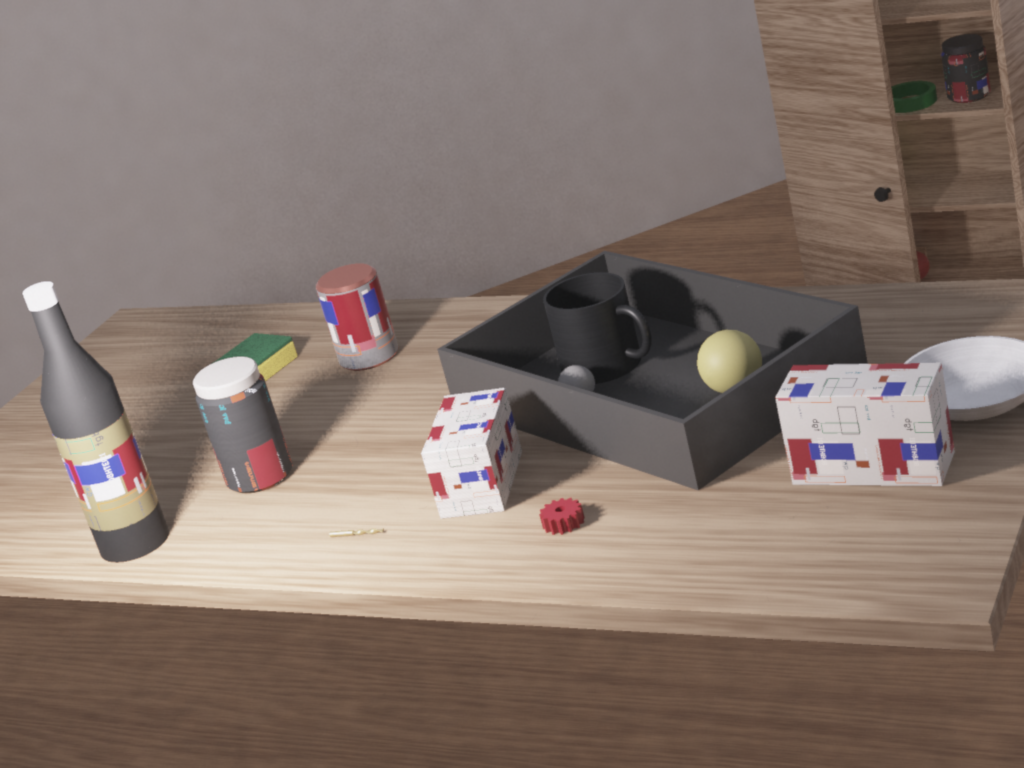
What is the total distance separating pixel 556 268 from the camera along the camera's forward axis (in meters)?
4.65

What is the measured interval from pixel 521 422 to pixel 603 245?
2.73m

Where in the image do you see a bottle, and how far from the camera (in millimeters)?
(95, 439), 1896 millimeters

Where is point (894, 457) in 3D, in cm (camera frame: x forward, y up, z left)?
(172.4, -6.7, -35.0)

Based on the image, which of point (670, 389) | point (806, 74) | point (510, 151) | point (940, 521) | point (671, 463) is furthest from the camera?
point (510, 151)

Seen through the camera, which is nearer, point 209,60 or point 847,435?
point 847,435

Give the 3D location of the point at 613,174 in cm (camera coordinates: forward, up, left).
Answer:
(464.0, 51.6, -25.0)

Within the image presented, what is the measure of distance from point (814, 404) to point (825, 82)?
1.79 meters

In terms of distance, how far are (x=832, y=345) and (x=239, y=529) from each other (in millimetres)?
640

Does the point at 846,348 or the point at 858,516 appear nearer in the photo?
the point at 858,516

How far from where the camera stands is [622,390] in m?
2.03

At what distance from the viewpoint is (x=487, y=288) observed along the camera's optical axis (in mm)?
4633

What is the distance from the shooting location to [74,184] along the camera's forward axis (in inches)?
165.24

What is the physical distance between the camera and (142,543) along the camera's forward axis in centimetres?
195.5

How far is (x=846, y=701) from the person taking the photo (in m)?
2.89

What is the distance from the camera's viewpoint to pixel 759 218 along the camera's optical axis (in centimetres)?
462.6

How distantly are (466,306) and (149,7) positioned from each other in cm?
205.8

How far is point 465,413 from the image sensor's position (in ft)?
6.24
